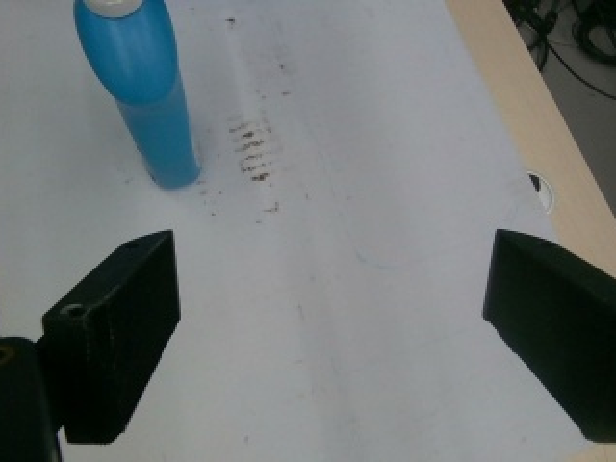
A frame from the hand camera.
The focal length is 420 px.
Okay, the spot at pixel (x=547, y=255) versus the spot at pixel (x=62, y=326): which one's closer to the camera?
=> The nearer one is the spot at pixel (x=62, y=326).
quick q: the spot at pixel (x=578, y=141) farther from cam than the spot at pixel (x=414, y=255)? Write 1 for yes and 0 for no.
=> 1
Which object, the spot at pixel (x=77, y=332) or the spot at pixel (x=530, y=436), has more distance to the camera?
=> The spot at pixel (x=530, y=436) is further.
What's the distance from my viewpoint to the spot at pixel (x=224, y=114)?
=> Maybe 0.405 meters.
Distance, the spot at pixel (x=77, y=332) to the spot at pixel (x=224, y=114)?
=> They're about 0.369 meters apart.
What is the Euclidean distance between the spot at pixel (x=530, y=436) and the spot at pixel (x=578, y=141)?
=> 1.231 meters or so.
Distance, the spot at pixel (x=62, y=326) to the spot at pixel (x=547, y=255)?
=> That's roughly 0.090 meters.
